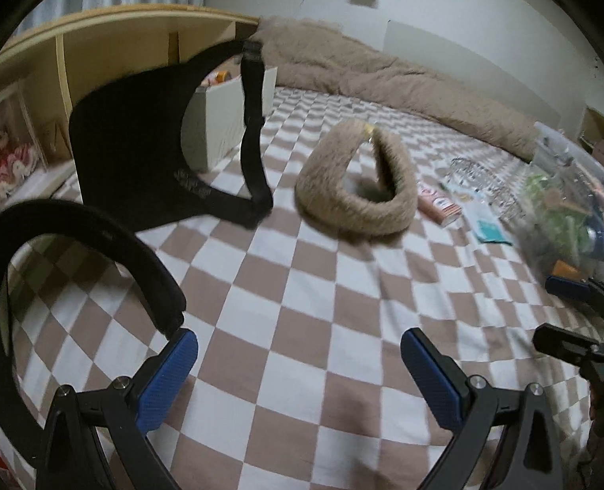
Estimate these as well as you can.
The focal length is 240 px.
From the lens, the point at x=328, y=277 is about 187 mm away.
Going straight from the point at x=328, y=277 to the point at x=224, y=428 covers 132 mm.
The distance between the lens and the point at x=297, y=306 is 167 mm.
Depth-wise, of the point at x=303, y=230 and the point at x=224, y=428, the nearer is the point at x=224, y=428.
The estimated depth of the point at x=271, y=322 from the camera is 156 mm.
